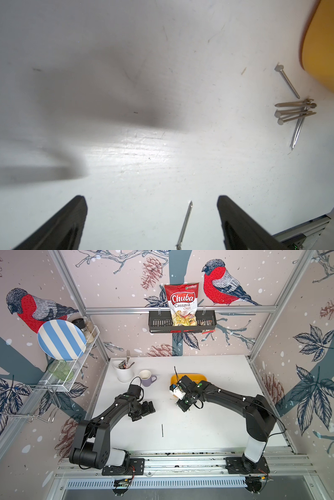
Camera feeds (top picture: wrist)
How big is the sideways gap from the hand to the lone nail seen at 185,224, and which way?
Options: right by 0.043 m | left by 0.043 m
right by 0.043 m
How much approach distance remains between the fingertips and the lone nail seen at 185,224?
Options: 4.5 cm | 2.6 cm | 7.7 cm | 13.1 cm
4.5 cm
